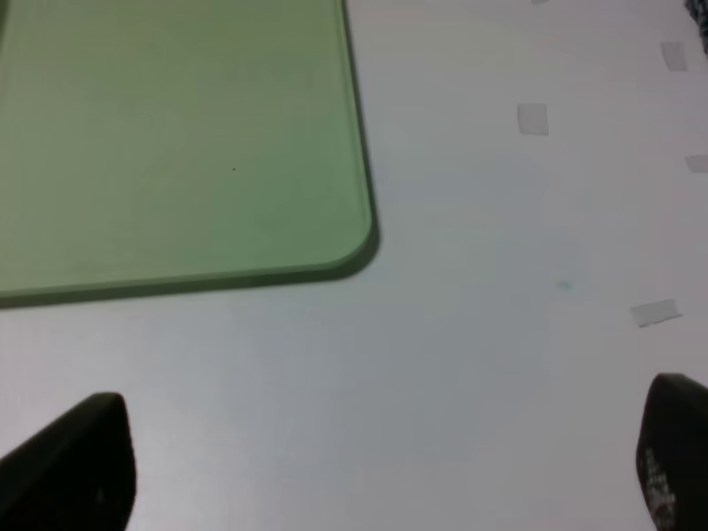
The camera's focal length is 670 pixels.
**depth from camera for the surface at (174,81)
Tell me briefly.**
Maybe 48.2 centimeters.

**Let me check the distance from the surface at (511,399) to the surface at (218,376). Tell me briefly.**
15.9 centimeters

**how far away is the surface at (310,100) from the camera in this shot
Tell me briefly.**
Somewhere near 47.4 centimeters.

